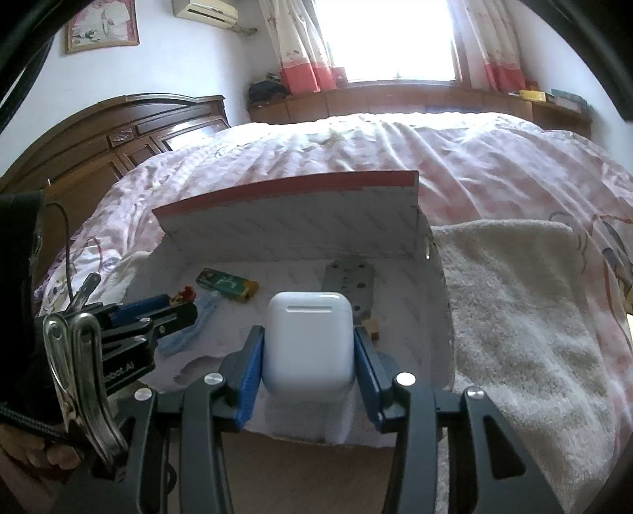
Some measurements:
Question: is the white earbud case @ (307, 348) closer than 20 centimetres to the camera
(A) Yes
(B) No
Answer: (A) Yes

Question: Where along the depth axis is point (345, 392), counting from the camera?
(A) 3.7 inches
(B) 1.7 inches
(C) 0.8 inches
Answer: (A) 3.7 inches

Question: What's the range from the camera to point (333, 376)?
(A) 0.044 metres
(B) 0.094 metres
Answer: (B) 0.094 metres

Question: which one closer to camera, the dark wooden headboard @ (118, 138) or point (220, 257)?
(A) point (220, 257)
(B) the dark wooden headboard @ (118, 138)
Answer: (A) point (220, 257)

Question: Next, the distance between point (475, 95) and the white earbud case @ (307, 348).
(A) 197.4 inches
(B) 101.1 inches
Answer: (B) 101.1 inches

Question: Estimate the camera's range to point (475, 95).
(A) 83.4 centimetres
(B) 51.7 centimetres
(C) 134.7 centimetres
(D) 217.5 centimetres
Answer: (C) 134.7 centimetres

